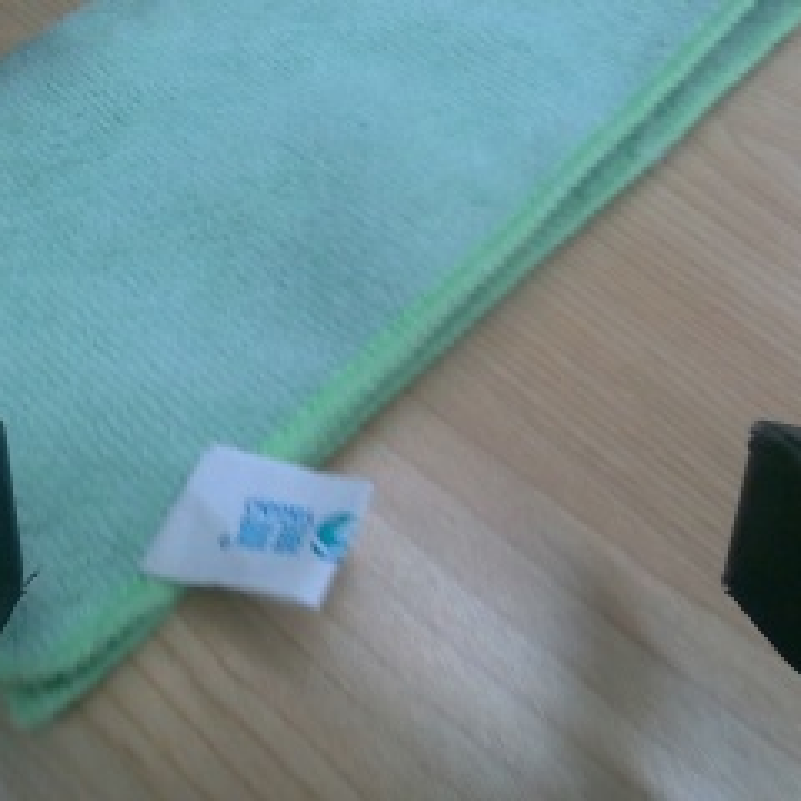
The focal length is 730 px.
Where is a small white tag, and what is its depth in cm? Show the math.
Pixel: (255, 535)
Edge pixels: (242, 587), (273, 461)
Size in the image = sqrt((273 - 242)^2 + (587 - 461)^2) = 130 px
Actual size: about 1.9 cm
Depth = focal length * actual size / size in the image = 730 * 1.9 / 130 = 10.7 cm
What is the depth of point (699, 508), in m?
0.122
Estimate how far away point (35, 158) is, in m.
0.161
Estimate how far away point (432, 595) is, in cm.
11.6
